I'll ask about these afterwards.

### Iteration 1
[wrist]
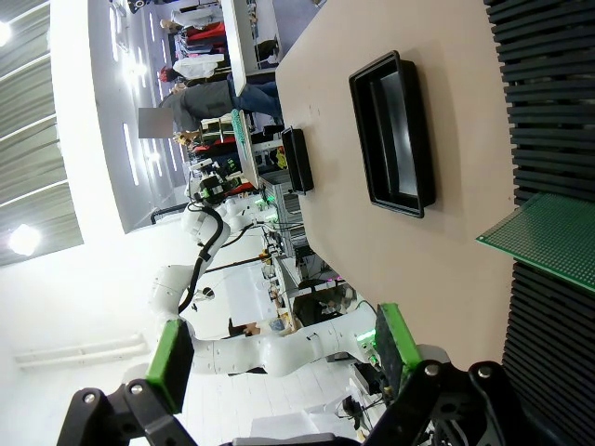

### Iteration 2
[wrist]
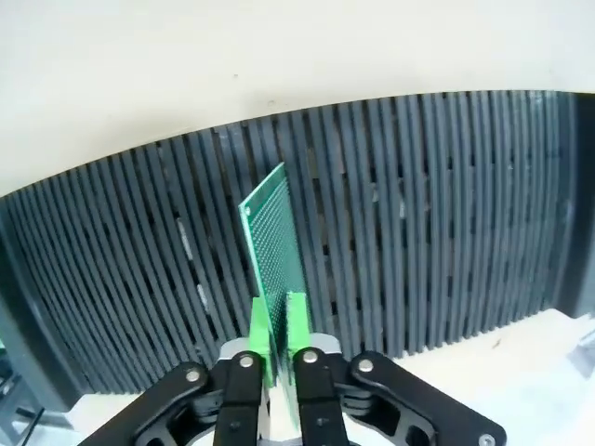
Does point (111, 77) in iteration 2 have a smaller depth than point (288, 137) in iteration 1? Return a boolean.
true
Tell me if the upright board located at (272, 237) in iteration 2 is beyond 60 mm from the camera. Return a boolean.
true
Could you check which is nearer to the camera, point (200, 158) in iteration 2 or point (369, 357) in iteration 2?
point (369, 357) in iteration 2
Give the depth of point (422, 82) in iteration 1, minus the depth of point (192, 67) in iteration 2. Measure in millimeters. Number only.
163
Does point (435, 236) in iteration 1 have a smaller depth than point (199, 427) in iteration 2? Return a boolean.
false
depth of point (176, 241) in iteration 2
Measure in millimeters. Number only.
183
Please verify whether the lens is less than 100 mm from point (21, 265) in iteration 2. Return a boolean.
false
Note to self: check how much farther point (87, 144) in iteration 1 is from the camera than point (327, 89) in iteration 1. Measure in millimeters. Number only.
2892
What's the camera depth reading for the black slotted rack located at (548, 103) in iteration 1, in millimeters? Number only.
173
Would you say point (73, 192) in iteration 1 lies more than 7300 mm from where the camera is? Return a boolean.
false
